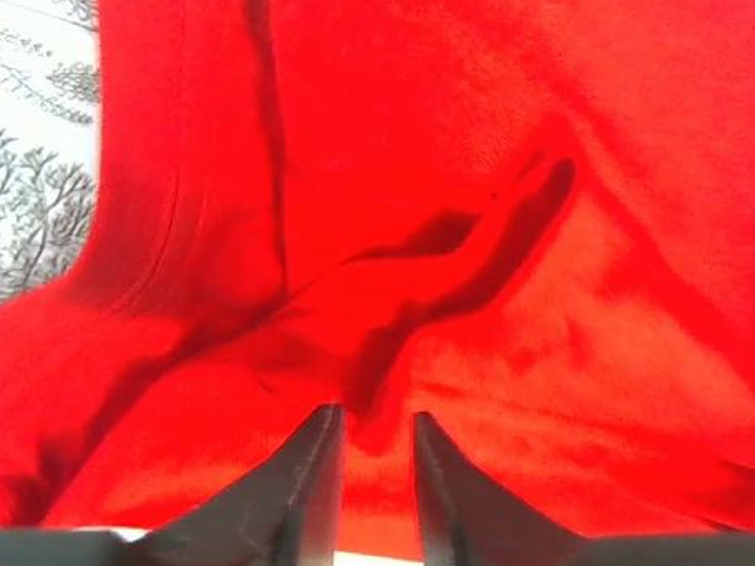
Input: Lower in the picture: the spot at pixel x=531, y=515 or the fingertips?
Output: the spot at pixel x=531, y=515
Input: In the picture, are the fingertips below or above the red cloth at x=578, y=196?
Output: below
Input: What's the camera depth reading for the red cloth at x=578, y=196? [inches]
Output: 5.7 in
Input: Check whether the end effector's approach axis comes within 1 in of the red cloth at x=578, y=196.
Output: no
